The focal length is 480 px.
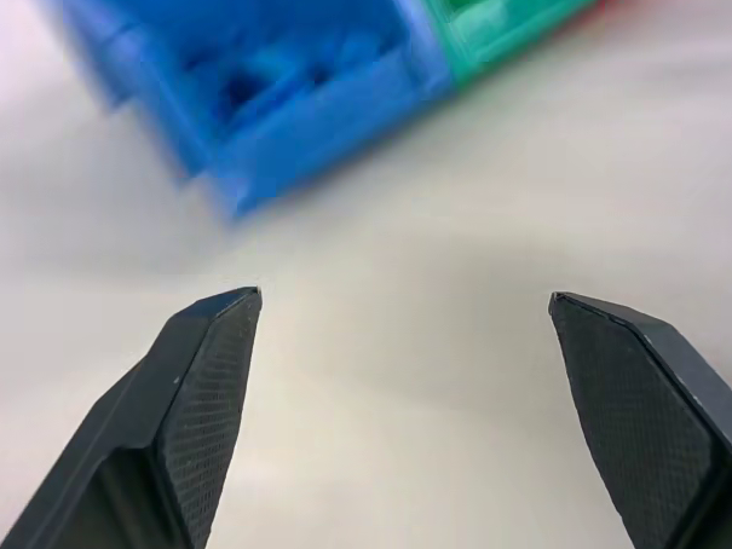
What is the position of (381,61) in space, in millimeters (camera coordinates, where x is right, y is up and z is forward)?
(7, 92, 205)

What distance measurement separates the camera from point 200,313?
77mm

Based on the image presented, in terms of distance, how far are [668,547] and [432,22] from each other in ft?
0.694

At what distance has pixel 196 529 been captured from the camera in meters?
0.067

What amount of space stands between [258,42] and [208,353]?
0.820 feet

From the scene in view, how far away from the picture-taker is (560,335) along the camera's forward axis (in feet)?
0.327

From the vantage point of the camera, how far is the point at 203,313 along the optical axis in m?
0.077

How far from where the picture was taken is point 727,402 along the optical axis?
60mm

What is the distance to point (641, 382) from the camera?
0.069 metres

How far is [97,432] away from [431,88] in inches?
7.87

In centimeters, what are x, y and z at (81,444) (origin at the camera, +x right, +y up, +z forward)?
(-3.4, -2.1, 5.7)

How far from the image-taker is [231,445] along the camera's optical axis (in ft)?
0.274

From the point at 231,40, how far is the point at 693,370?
275 millimetres

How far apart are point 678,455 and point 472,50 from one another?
0.689 ft

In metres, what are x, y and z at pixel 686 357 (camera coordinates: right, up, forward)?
(0.045, -0.012, 0.066)

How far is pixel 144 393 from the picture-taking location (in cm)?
6.2

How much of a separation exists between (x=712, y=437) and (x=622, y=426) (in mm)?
18

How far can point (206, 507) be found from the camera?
0.232ft
